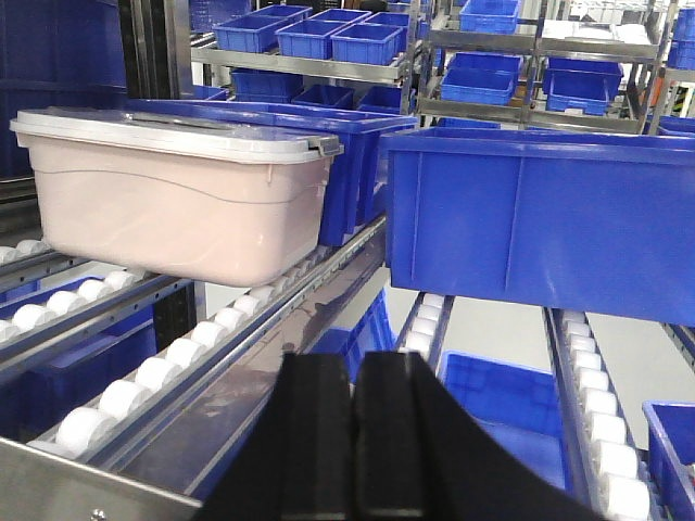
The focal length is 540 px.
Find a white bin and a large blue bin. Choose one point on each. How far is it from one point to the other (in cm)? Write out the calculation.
White bin: pixel (175, 195), depth ~ 50.6 cm
Large blue bin: pixel (538, 217), depth ~ 54.3 cm
Gap in the image plane ~ 35.3 cm
Depth gap = 54.3 - 50.6 = 3.7 cm
Distance = sqrt(gap in the image plane**2 + depth gap**2) = sqrt(35.3**2 + 3.7**2) = 35.5 cm
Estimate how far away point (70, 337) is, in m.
0.476
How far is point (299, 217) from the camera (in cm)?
54.9
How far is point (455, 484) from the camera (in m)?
0.072
